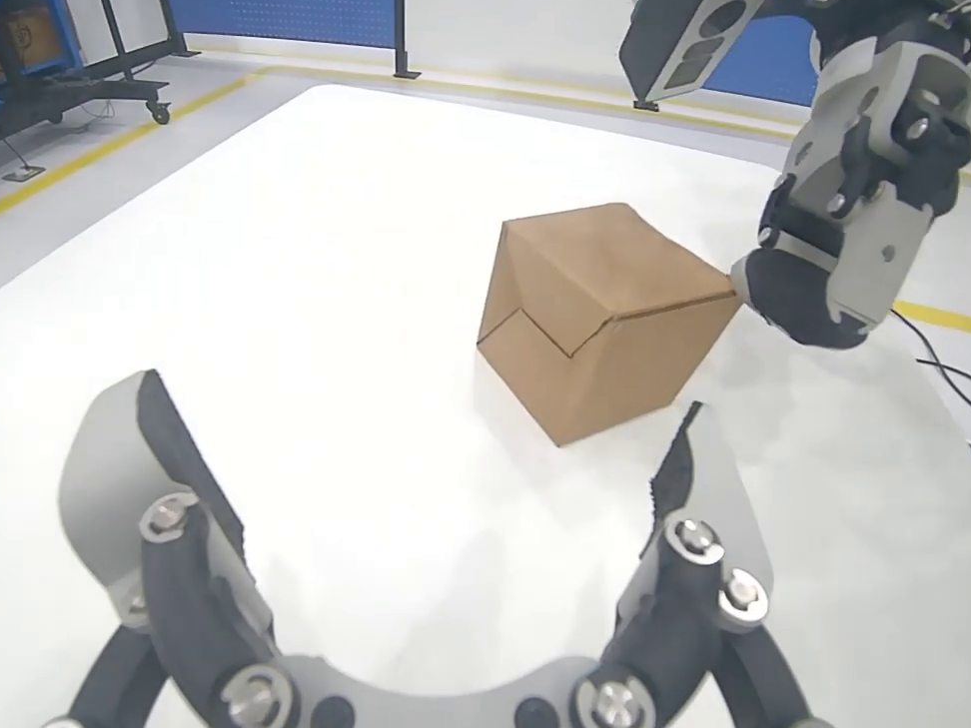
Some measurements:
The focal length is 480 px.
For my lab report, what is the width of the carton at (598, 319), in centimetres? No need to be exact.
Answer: 12 cm.
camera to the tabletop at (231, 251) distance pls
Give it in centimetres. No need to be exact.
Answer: 33 cm.
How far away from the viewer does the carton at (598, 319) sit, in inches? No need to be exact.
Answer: 8 in.
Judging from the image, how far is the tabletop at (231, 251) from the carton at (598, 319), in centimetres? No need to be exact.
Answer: 26 cm.
